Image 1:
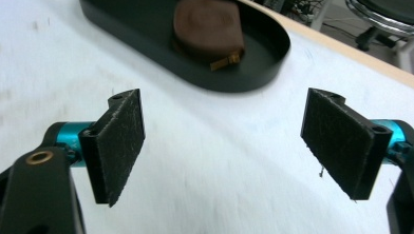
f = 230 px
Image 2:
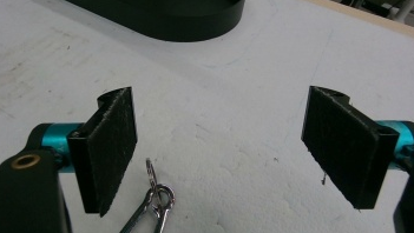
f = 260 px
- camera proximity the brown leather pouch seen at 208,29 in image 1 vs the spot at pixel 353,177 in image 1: spot at pixel 353,177 in image 1
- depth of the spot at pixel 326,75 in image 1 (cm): 28.9
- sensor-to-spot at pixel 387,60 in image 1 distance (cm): 157.8
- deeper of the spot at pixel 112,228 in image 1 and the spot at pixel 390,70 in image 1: spot at pixel 390,70 in image 1
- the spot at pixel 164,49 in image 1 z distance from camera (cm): 23.3
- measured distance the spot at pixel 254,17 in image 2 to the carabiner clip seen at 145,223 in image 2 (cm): 26.3
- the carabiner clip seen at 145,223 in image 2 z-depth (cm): 14.9
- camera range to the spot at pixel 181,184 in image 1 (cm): 17.7
